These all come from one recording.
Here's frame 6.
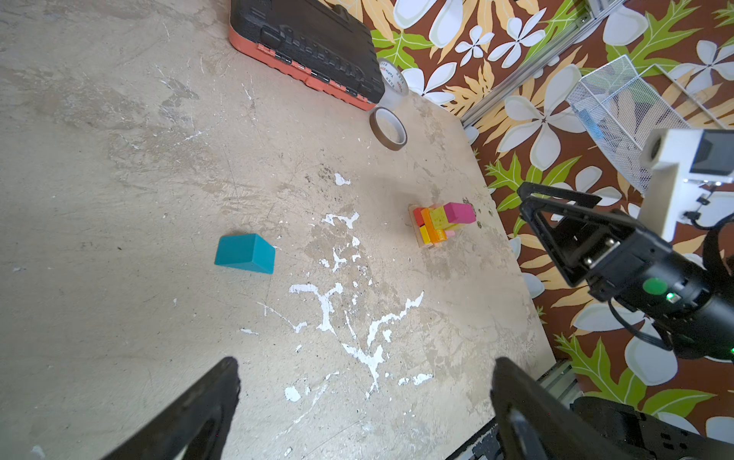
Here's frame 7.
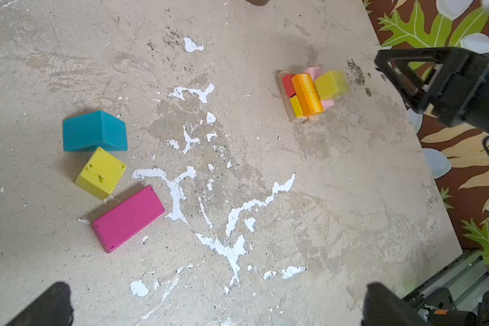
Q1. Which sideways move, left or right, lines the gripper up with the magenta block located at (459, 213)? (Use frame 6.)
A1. Right

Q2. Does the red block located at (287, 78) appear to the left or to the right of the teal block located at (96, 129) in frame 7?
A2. Right

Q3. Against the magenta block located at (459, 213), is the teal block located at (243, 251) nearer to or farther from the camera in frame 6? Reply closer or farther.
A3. Closer

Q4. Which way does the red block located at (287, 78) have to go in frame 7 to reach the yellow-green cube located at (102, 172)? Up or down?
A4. Down

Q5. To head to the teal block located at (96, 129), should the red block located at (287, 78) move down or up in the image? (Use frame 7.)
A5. Down

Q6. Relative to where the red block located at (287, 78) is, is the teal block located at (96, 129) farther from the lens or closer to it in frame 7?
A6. Closer

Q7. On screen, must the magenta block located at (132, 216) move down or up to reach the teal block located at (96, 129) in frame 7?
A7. Up

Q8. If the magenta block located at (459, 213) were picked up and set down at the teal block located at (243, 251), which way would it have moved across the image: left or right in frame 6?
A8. Left

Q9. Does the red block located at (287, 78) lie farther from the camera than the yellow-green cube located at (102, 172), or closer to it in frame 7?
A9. Farther

